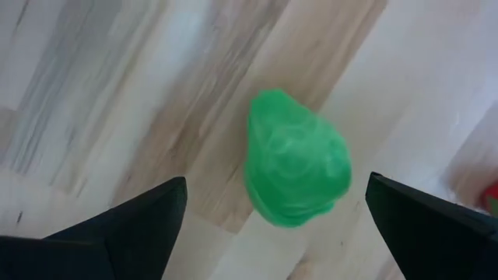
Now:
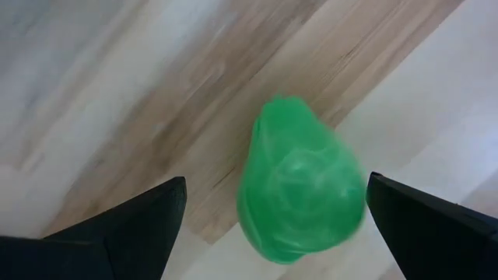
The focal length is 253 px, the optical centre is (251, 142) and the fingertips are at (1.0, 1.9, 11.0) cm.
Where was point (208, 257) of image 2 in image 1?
[234, 246]
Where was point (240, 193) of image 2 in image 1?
[246, 177]
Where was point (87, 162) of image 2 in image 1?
[119, 179]
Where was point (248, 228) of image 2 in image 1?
[258, 205]
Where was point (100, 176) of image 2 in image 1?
[131, 190]
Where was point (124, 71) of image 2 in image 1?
[138, 98]
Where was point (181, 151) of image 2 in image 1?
[194, 155]
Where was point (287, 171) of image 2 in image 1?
[275, 145]
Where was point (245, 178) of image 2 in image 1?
[247, 164]
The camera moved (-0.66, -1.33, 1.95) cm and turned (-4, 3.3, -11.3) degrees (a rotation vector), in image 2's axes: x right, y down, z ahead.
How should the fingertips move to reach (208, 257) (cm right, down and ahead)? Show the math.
Match in image 1: (234, 246)
Lens distortion: small
With the camera's turn undone = (234, 246) rotated by (4, -3.3, 11.3) degrees = (202, 220)
Shift in y = 220 - 257 = -37 px
Pixels from centre = 220 - 142 = 78 px
Depth = (focal length × move down - pixels from centre × move ahead) / shift = (253 × (-1.33) - 78 × 1.95) / (-37) = (-336.49 - 152.1) / (-37) = -488.59 / (-37) = 13.2 cm
Right of the camera = (x - centre x) × depth / focal length = (208 - 251) × 13.2 / 253 = -2.2 cm
Down from the camera = (y - centre y) × depth / focal length = (257 - 142) × 13.2 / 253 = 6.0 cm
From the fingertips = (right, down, depth) - fingertips = (-2.2, 6.0, 13.2) - (1.0, 1.9, 11.0) = (-3.2, 4.1, 2.2) cm
Between the fingers? no
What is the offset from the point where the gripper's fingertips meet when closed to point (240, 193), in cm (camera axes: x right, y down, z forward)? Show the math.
Match in image 1: (246, 177)
Lens distortion: small
With the camera's turn undone = (246, 177) rotated by (4, -3.3, 11.3) degrees = (227, 156)
Shift in y = 156 - 193 = -37 px
Pixels from centre = 156 - 142 = 14 px
Depth = (focal length × move down - pixels from centre × move ahead) / shift = (253 × (-1.33) - 14 × 1.95) / (-37) = (-336.49 - 27.3) / (-37) = -363.79 / (-37) = 9.8 cm
Right of the camera = (x - centre x) × depth / focal length = (240 - 251) × 9.8 / 253 = -0.4 cm
Down from the camera = (y - centre y) × depth / focal length = (193 - 142) × 9.8 / 253 = 2.0 cm
From the fingertips = (right, down, depth) - fingertips = (-0.4, 2.0, 9.8) - (1.0, 1.9, 11.0) = (-1.4, 0.1, -1.2) cm
Between the fingers? yes
